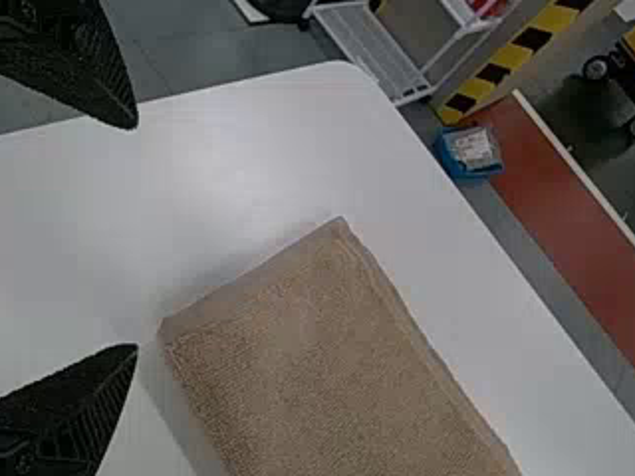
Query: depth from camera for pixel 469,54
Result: It's 183 centimetres away.
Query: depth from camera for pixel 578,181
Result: It's 253 centimetres away.
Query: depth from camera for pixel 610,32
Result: It's 422 centimetres away.
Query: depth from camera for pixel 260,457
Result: It's 23 centimetres away.
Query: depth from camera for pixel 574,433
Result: It's 36 centimetres away.
